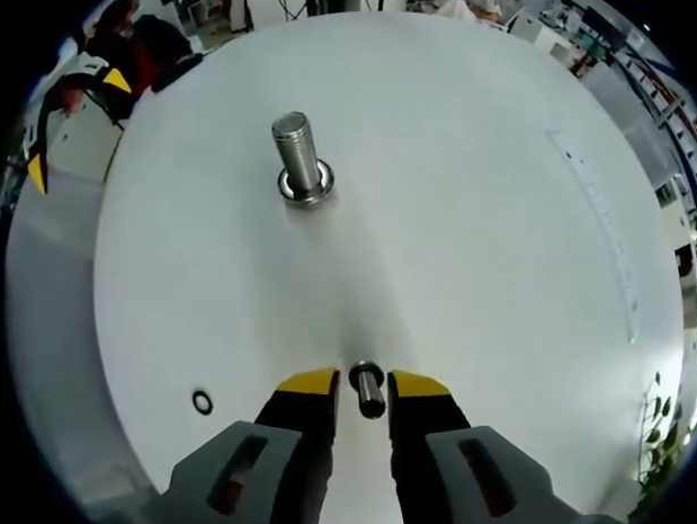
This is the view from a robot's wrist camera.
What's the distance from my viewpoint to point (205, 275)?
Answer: about 14.7 cm
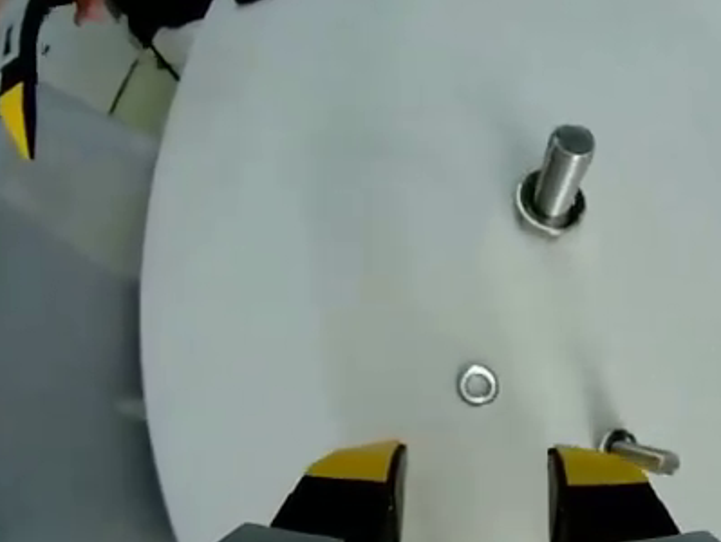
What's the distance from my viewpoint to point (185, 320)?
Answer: about 22.3 cm
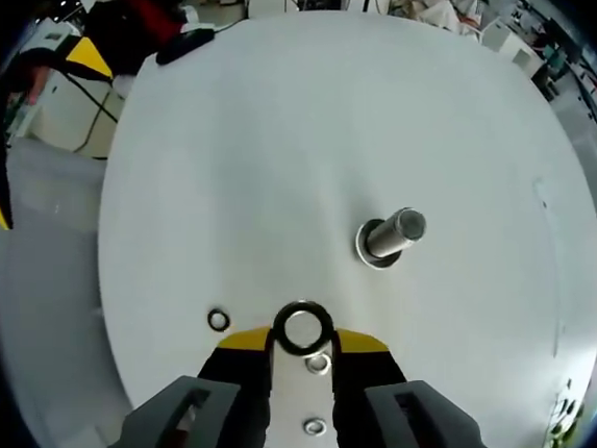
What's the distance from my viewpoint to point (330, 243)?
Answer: about 15.8 cm
